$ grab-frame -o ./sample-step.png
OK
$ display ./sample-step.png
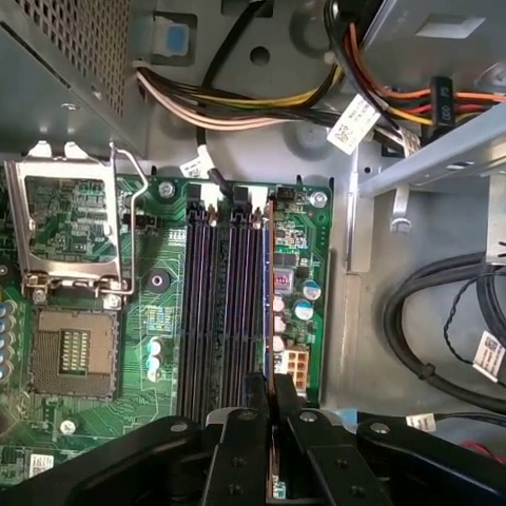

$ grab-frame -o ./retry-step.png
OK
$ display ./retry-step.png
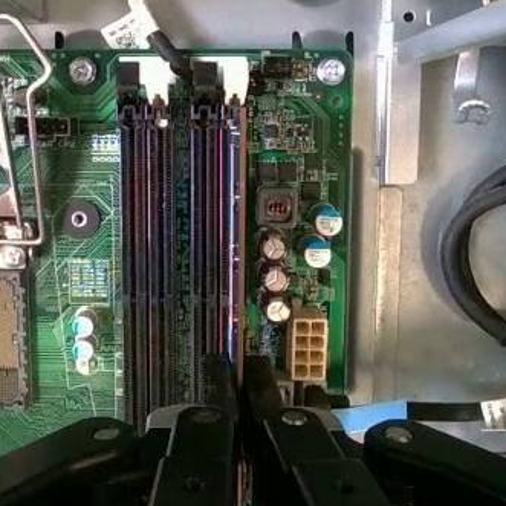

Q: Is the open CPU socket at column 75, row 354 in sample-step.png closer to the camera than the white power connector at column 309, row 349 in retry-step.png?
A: No.
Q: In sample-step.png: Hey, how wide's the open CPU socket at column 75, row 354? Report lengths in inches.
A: ~1.6 inches.
